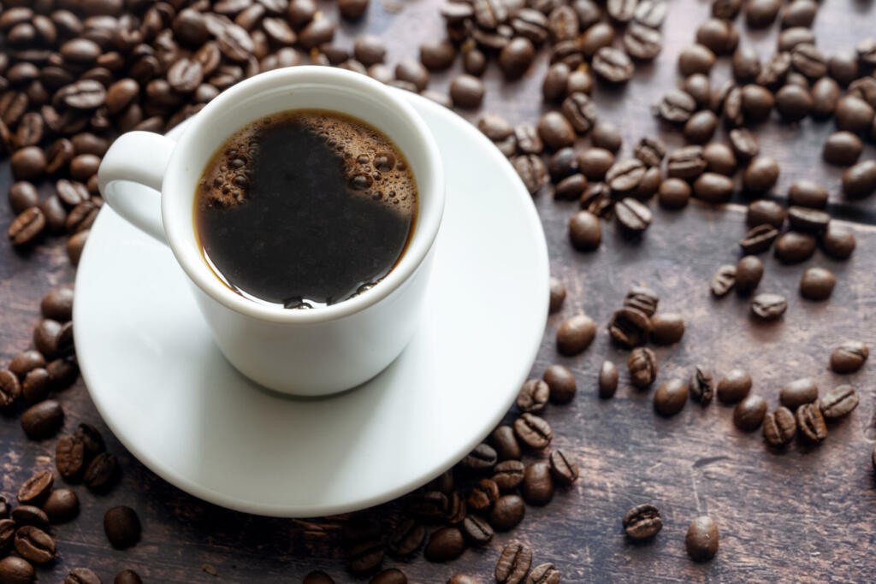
How far is the cup rim near (424, 184) from where the picture was taken in cm? Return JSON. -> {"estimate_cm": 29.6}
Say the depth of the white coffee cup near (255, 324). In cm, please. Return JSON. -> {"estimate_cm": 28.4}
Which is more close to camera, the surface at (8, 113) or the saucer rim near (413, 480)? Return JSON. -> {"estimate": "saucer rim near (413, 480)"}
Looking at this photo, is the black coffee near (304, 209) farther from the camera than the surface at (127, 11)? Return JSON. -> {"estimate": false}
Please determine how far apart the surface at (127, 11) and the white saucer near (358, 423) are. In cm, please. Return JSON. -> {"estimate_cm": 18.6}
Guess how far the white saucer near (358, 423) is from the lens. In cm, please. Return JSON. -> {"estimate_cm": 32.4}
Is distance camera to the surface at (500, 492) smaller than 25 cm? Return JSON. -> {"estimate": false}
Checking: how far is the surface at (758, 73) from my camera right now in cm? Return JSON. -> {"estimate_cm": 42.6}
